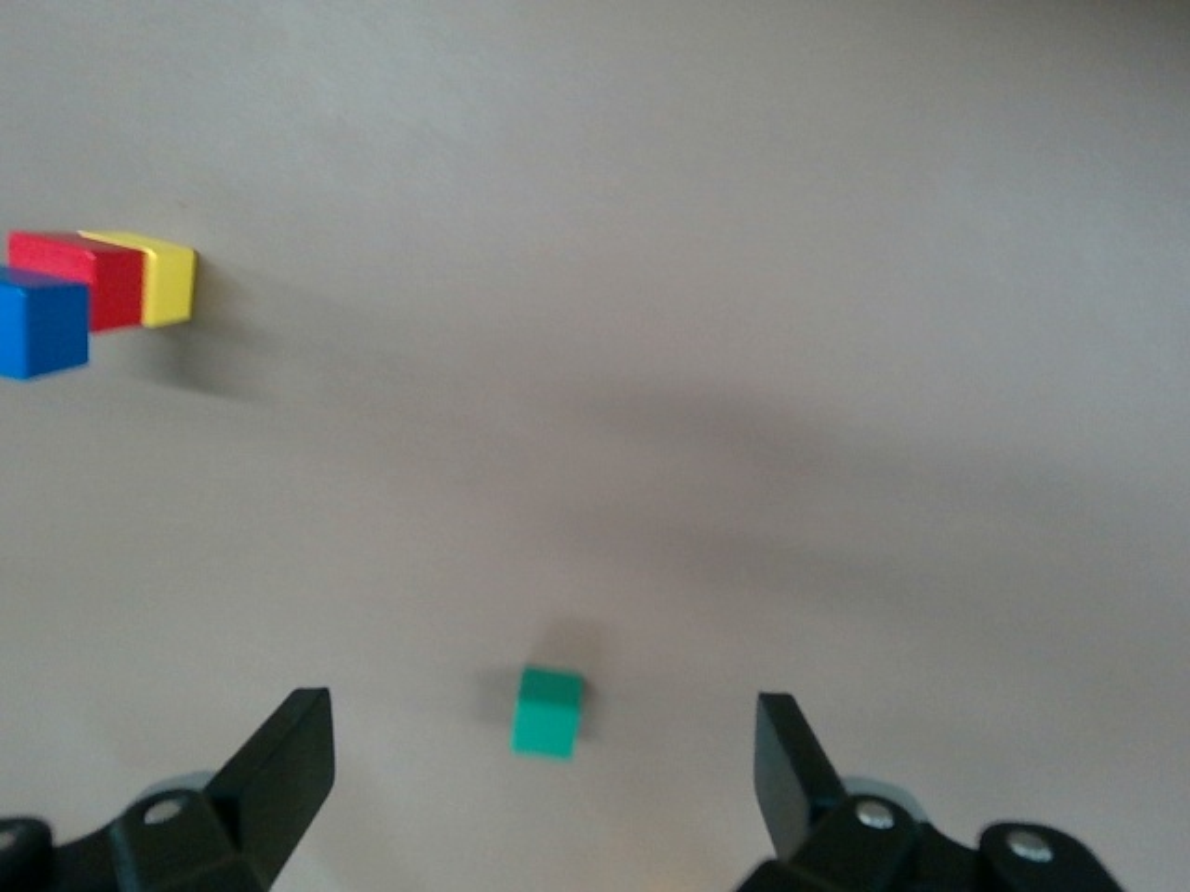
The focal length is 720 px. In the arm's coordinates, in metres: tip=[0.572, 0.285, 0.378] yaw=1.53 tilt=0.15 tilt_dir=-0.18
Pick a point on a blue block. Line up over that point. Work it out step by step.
Blue block: pixel (41, 322)
Going straight down, the gripper lands at: (589, 397)
Error right in the picture ~ -0.290 m
Error up in the picture ~ 0.068 m
Picture right, in the arm's axes = (cos(yaw), sin(yaw)) = (cos(1.53), sin(1.53)) = (0.041, 0.999)
Picture up, in the arm's axes = (-sin(yaw), cos(yaw)) = (-0.999, 0.041)
Move = error right * picture right + error up * picture up = -0.290 * (0.041, 0.999) + 0.068 * (-0.999, 0.041) = (-0.080, -0.287) m
Target = tip + move = (0.572, 0.285) + (-0.080, -0.287) = (0.492, -0.002) m
Distance to move = sqrt((-0.080)**2 + (-0.287)**2) = 0.298 m
Lined up before moving (within 0.02 m)? 0.298 >= 0.02, so no
